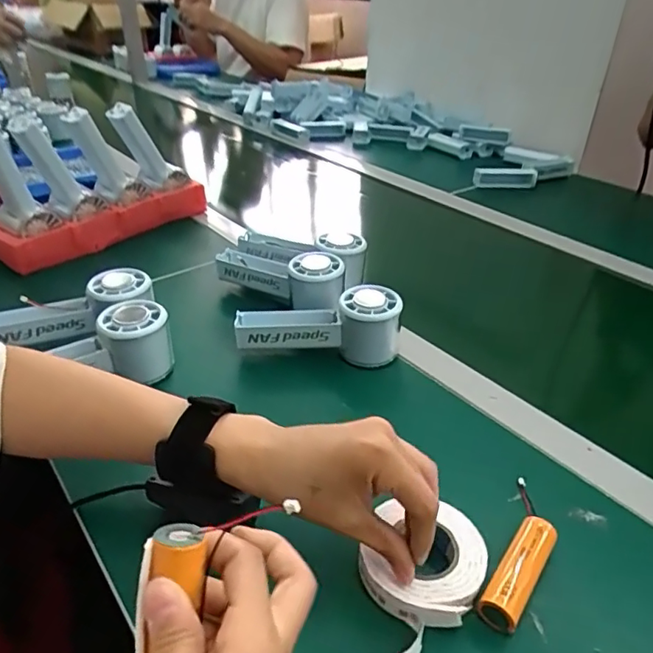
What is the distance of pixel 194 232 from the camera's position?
735mm

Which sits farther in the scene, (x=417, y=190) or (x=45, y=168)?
(x=417, y=190)

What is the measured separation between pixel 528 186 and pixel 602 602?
757mm

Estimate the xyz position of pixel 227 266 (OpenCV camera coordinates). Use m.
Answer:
(-0.109, -0.066, 0.593)

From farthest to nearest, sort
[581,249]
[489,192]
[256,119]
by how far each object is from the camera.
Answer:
[256,119] > [489,192] > [581,249]

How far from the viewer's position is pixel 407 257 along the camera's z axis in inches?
43.25

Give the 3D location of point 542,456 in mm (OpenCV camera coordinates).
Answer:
(163, 98, 408)

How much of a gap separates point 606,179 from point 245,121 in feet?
2.52

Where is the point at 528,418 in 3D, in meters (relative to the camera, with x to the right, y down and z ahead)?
(0.167, 0.077, 0.449)

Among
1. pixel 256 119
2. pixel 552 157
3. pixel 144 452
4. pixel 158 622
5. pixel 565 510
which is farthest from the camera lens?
pixel 256 119

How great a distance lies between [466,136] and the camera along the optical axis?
42.31 inches

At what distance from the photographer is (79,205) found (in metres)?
0.67

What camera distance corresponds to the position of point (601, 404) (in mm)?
1088

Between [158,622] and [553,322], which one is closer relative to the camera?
[158,622]

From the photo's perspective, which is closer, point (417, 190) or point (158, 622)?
point (158, 622)

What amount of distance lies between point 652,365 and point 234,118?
104.3 centimetres

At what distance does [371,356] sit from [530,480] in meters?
0.17

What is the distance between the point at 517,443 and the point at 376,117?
0.99 m

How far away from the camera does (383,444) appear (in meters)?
0.28

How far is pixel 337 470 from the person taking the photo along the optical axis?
0.28 metres

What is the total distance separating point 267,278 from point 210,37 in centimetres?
166.0

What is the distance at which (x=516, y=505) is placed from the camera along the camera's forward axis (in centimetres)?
37.7

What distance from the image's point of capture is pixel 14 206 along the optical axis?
627 millimetres
